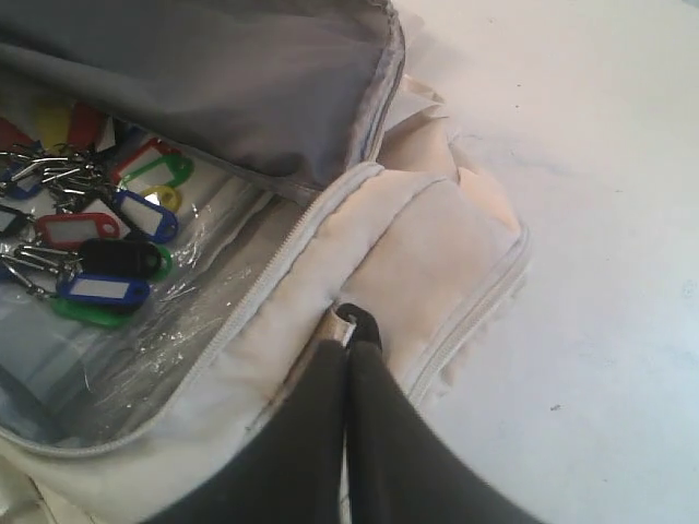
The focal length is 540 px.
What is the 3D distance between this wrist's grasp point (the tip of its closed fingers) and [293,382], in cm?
12.9

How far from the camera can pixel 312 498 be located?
0.063 metres

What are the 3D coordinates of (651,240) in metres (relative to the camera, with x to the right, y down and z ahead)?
(0.229, 0.002, 0.410)

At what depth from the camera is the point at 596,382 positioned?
1.196 ft

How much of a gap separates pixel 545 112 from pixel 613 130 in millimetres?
56

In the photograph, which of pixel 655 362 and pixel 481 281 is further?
pixel 655 362

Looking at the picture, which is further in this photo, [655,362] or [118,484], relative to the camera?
[655,362]

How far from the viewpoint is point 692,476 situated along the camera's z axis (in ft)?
1.125

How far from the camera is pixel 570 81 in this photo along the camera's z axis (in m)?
0.468

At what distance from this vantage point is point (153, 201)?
321 millimetres

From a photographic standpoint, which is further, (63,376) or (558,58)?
(558,58)

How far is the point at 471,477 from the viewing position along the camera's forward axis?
0.233 feet

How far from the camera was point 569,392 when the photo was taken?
0.361 m

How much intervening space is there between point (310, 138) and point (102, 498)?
0.650 feet

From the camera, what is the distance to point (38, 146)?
12.88 inches

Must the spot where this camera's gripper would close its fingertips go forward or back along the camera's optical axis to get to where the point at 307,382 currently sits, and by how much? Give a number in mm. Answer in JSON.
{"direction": "back", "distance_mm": 24}

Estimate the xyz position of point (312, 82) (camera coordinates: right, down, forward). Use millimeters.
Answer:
(-21, -92, 318)

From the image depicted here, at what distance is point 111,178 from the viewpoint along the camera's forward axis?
0.324m

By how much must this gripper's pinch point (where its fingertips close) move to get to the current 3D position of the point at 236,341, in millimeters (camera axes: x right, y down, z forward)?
(-47, 12, 109)

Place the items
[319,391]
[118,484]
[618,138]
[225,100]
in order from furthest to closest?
[618,138] → [225,100] → [118,484] → [319,391]

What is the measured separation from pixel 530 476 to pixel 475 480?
0.309m

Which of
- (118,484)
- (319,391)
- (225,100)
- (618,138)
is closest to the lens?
(319,391)

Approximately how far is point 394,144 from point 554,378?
0.622 ft

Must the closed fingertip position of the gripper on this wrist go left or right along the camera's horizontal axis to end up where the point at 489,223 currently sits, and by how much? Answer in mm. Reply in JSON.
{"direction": "right", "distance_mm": 69}

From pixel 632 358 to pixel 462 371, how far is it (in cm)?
11.9

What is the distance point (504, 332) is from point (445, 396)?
63mm

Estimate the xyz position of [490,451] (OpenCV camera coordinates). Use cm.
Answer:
(9.0, 13.5, 34.4)
